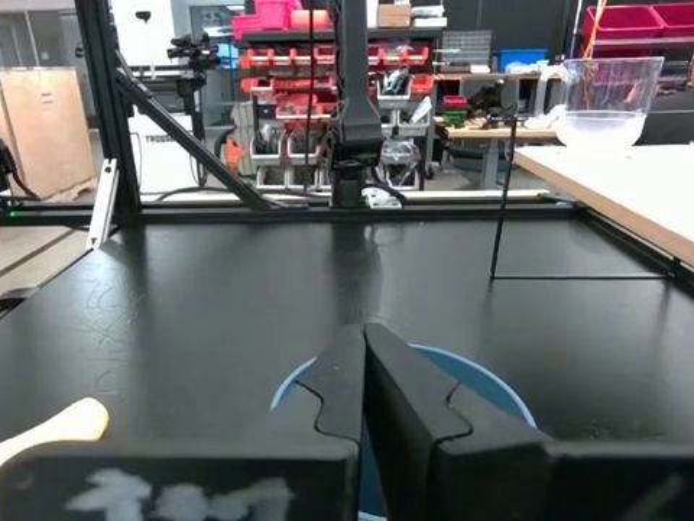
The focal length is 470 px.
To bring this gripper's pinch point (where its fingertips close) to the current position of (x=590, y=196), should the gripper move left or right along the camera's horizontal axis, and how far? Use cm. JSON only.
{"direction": "right", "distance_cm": 16.5}

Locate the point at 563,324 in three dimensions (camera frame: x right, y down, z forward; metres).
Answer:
(0.204, 0.061, 0.458)

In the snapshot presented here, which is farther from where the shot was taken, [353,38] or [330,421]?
[353,38]

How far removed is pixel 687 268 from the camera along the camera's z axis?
1.818 ft

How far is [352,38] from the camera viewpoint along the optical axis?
2.189ft

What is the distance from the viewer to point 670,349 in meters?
0.421

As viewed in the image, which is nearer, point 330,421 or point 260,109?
point 330,421

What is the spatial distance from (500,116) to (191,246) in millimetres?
2380

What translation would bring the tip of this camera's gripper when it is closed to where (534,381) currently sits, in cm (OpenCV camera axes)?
(14.3, 7.6, 26.6)

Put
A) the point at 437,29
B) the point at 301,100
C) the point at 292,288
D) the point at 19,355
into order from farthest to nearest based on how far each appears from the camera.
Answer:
the point at 301,100, the point at 437,29, the point at 292,288, the point at 19,355

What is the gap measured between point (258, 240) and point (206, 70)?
2.976 metres

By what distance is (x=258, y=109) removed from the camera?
2417mm

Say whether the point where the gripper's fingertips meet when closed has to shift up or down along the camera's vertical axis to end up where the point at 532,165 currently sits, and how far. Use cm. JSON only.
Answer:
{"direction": "up", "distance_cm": 10.5}

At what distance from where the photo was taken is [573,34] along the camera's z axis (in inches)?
140.33

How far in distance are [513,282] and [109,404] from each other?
428 mm

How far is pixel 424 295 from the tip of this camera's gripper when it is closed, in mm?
409

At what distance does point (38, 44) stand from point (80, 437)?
15.308 ft

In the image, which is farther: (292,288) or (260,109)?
(260,109)

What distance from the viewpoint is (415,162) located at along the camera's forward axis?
7.895 feet

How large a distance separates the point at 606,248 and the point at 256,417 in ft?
1.751

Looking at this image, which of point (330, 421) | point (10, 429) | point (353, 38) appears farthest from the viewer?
point (353, 38)

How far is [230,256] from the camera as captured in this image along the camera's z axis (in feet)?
2.023

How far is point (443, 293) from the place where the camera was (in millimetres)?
518

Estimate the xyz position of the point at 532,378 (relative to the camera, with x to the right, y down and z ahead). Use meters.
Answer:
(0.145, 0.093, 0.378)

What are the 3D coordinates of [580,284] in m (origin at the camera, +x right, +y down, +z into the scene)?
(0.260, 0.027, 0.540)

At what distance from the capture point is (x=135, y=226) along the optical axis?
29.10 inches

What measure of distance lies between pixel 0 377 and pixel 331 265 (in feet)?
1.184
